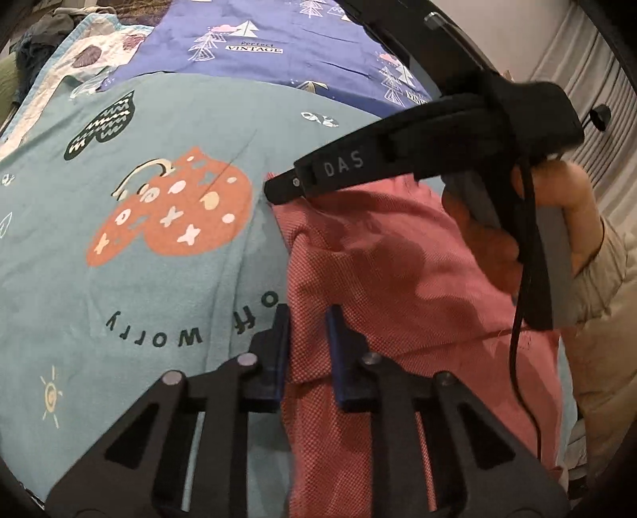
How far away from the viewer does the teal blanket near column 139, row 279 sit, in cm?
12.7 cm.

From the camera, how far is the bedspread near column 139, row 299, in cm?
About 12.0 cm from the camera.

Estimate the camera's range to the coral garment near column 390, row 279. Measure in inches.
5.8 in or so.

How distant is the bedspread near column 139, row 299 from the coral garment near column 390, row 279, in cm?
Looks like 15.5 cm.

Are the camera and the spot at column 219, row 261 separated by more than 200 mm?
no

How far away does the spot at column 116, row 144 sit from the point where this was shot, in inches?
Estimated at 9.0 in.

